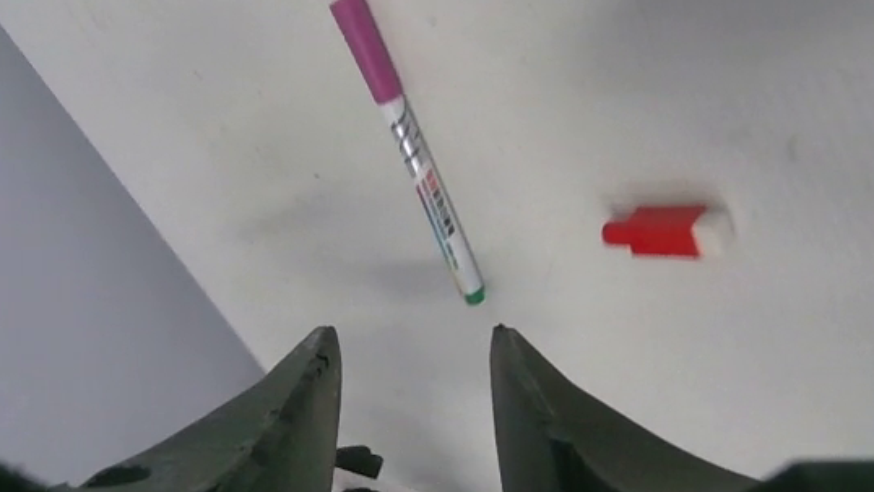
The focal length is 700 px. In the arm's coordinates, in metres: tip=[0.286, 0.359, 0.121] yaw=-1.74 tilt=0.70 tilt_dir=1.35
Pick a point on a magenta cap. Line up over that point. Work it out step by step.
Magenta cap: at (350, 10)
Spot straight below the gripper: (651, 110)
Gap right in the image ≈ -0.112 m
Gap up in the image ≈ -0.004 m
Image right, in the arm's axes = (cos(yaw), sin(yaw)) = (cos(-1.74), sin(-1.74)) = (-0.168, -0.986)
Image up, in the arm's axes = (-sin(yaw), cos(yaw)) = (0.986, -0.168)
Move = gap right * image right + gap up * image up = -0.112 * (-0.168, -0.986) + (-0.004) * (0.986, -0.168) = (0.015, 0.111) m
Target = tip + move = (0.286, 0.359) + (0.015, 0.111) = (0.301, 0.470) m
Length of the move = sqrt(0.015^2 + 0.111^2) = 0.112 m
Lined up to begin with (within 0.02 m)? 0.112 >= 0.02, so no
